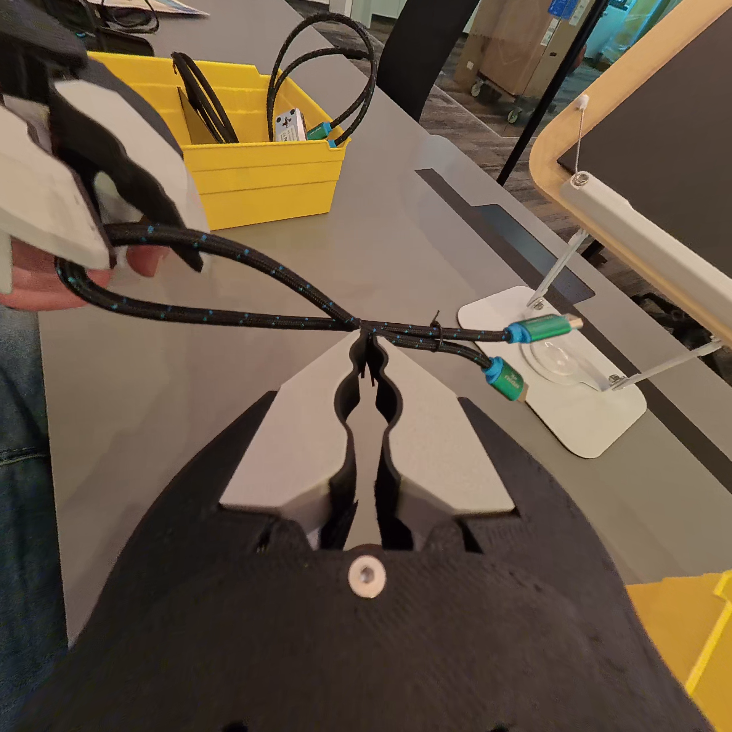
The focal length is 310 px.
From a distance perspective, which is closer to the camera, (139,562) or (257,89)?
(139,562)

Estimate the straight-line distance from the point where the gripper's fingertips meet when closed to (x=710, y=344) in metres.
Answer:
0.30

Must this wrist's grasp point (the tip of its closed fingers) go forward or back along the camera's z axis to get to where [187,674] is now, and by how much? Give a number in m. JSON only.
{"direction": "back", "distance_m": 0.113}

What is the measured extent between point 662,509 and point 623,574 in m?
0.10

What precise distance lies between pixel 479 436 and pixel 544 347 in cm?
36.8

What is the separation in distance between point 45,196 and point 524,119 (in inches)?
170.88

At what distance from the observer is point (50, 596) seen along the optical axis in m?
0.21

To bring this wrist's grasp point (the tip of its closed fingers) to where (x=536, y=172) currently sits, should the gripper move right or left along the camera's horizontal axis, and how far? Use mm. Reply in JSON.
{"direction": "right", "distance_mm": 165}

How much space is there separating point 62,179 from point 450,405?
0.395 ft

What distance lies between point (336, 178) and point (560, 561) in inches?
18.34

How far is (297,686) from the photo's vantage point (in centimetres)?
3.9

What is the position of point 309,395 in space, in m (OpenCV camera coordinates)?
(-0.017, 0.009, 0.094)

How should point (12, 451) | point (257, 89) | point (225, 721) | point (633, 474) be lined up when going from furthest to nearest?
point (257, 89) > point (633, 474) > point (12, 451) > point (225, 721)

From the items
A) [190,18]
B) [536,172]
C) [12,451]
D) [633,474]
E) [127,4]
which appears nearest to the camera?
[12,451]

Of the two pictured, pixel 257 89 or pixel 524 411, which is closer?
pixel 524 411

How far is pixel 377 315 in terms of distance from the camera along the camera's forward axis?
0.37m

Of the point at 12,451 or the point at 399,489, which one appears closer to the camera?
the point at 399,489

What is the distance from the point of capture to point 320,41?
3.092 feet

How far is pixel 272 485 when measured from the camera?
68 mm

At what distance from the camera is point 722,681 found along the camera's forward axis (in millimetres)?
211

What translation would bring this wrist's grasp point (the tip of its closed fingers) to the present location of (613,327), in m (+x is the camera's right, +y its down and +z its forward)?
(0.374, -0.044, 0.312)

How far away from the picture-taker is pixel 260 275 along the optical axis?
14.36 inches

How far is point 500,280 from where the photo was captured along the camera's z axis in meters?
0.47

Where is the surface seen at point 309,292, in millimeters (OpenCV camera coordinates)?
(-25, -33, 139)

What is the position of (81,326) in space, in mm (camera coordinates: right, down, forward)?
(-261, -36, 282)

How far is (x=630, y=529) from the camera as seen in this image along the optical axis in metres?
0.29

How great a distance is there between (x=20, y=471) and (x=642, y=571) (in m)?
0.53
